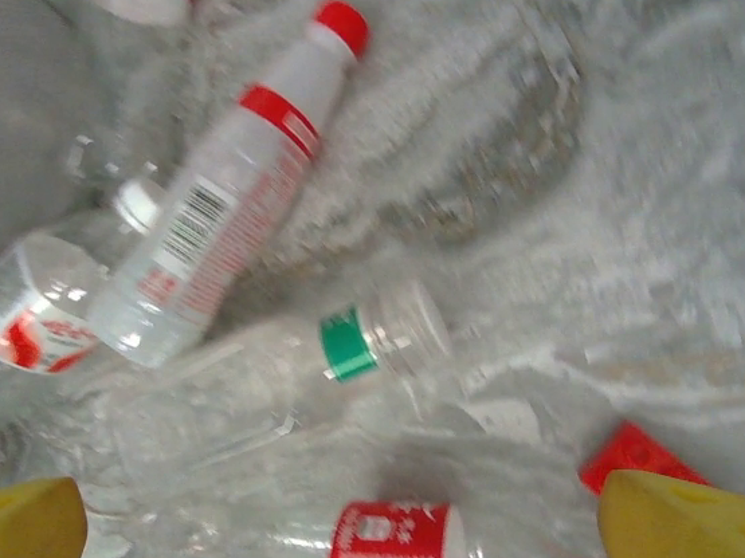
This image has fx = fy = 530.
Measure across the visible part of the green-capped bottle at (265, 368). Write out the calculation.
Actual size ≈ 6.1 cm
Edge pixels: (247, 327), (293, 428)
Apparent size = √((293 - 247)² + (428 - 327)²) = 111 px
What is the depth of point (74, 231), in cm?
28.5
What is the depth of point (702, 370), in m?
0.216
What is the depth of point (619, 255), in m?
0.231
